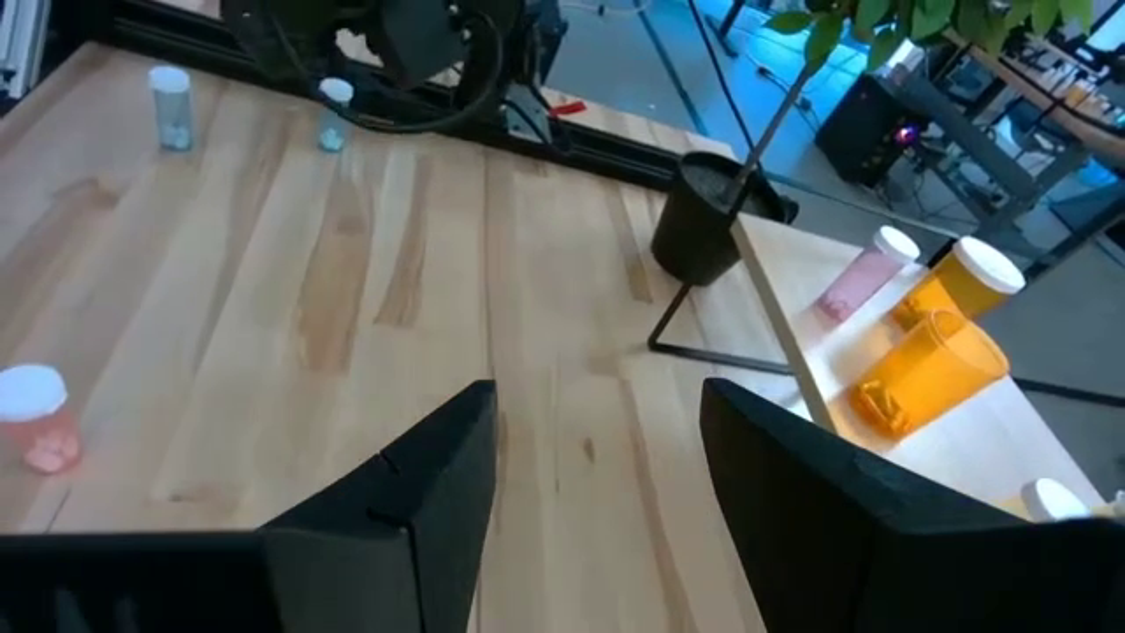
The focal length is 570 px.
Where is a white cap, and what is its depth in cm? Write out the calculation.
Pixel: (32, 387)
Edge pixels: (33, 364), (33, 419)
Size in the image = 419 - 364 = 55 px
True size ≈ 2.6 cm
Distance from the camera = focal length × true size / size in the image = 570 × 2.6 / 55 = 26.9 cm
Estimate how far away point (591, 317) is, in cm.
51.0
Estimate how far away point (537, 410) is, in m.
0.420
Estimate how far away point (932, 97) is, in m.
3.235
